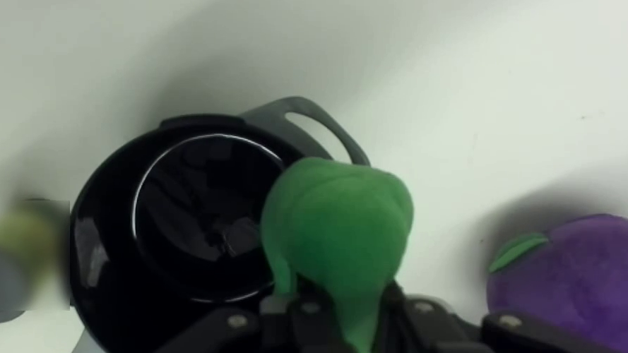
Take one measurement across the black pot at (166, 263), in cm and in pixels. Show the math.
Actual size ≈ 15.7 cm
Edge pixels: (72, 301), (344, 132)
Size in pixels = √((344 - 72)² + (301 - 132)²) = 320 px
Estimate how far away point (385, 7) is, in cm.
24.3
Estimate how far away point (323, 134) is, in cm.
26.8
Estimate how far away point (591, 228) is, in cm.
23.8
